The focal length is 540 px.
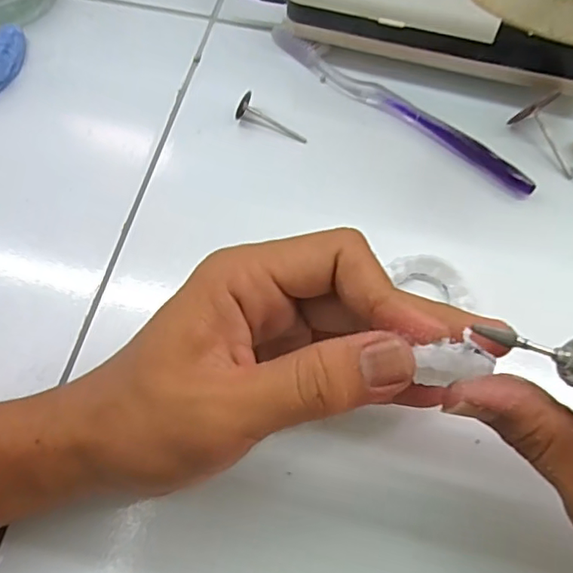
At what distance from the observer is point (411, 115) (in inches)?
12.49

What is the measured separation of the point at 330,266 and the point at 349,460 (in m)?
0.105

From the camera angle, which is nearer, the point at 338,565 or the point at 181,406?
the point at 181,406

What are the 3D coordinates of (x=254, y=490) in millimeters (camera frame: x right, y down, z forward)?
(-14, 92, 244)

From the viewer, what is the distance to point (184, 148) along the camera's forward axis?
0.320m

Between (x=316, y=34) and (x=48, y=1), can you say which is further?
(x=48, y=1)

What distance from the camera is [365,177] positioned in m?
0.321

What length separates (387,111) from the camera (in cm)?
32.0

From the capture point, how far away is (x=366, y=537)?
9.41 inches

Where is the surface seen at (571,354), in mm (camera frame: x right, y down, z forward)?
(87, 21, 165)

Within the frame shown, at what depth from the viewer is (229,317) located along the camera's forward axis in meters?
0.192

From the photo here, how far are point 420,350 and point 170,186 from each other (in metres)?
0.190

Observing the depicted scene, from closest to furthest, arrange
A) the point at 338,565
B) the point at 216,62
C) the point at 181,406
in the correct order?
1. the point at 181,406
2. the point at 338,565
3. the point at 216,62

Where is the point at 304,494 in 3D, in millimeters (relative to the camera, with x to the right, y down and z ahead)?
(8, 94, 245)

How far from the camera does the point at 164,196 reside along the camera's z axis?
1.015 feet

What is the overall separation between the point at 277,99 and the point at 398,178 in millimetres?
88

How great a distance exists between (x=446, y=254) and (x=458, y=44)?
0.388 feet

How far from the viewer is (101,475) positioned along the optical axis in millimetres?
196

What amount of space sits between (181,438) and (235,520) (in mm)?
89

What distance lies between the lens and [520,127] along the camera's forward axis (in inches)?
12.61

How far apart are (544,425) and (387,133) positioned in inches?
7.88

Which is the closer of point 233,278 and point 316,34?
point 233,278

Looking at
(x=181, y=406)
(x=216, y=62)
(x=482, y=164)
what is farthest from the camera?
(x=216, y=62)
